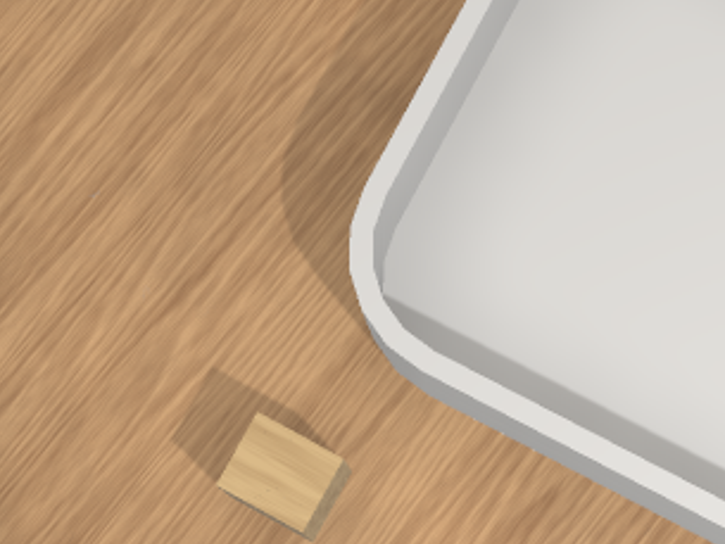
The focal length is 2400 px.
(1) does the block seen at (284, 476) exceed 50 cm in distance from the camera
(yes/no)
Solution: yes
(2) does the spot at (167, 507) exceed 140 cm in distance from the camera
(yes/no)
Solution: no
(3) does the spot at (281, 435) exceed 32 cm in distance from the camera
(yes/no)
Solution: yes
